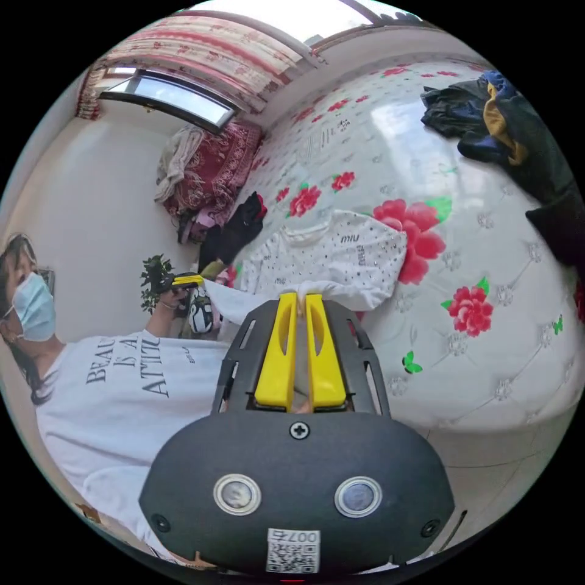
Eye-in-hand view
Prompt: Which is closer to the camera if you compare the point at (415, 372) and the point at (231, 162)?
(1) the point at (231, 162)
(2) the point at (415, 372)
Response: 2

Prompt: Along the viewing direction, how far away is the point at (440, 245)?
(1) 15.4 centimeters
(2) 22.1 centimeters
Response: 2

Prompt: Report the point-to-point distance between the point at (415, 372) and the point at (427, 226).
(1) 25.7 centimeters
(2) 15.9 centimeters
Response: 1

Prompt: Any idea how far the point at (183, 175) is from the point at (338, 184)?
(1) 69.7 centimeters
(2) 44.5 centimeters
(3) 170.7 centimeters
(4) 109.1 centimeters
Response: 4

